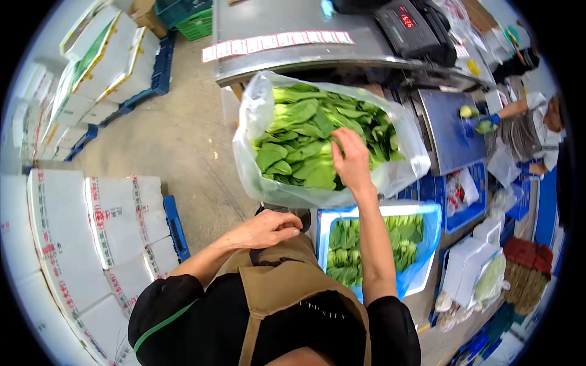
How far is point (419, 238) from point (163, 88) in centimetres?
214.2

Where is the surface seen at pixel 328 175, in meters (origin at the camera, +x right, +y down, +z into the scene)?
(0.109, -0.025, 0.465)

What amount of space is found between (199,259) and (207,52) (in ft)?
2.016

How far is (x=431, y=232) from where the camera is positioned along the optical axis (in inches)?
26.93

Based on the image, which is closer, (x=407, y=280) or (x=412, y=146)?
(x=412, y=146)

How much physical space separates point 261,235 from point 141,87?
1.728 metres

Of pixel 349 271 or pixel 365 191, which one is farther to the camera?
pixel 349 271

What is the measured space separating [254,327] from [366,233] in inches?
11.00

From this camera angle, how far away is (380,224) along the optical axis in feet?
1.091

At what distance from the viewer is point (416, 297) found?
1366mm

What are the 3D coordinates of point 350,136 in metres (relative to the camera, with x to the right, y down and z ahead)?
(0.124, -0.092, 0.333)

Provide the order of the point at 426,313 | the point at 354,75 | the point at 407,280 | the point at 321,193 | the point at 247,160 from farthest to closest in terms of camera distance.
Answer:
the point at 426,313 → the point at 354,75 → the point at 407,280 → the point at 321,193 → the point at 247,160

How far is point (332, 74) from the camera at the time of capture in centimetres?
106.2

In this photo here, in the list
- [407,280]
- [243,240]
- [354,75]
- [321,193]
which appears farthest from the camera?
[354,75]

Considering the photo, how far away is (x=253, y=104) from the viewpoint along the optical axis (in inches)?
12.01

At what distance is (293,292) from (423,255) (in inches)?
34.72

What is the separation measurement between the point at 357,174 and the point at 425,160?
162 millimetres

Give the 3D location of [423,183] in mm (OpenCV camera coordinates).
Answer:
(1158, -13, 1264)

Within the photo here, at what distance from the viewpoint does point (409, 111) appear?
2.612 feet

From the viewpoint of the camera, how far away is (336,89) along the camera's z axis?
47.7 cm

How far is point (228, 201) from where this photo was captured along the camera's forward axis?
1363 millimetres

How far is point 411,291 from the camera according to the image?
2.117 feet

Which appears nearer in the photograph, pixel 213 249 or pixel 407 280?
pixel 213 249
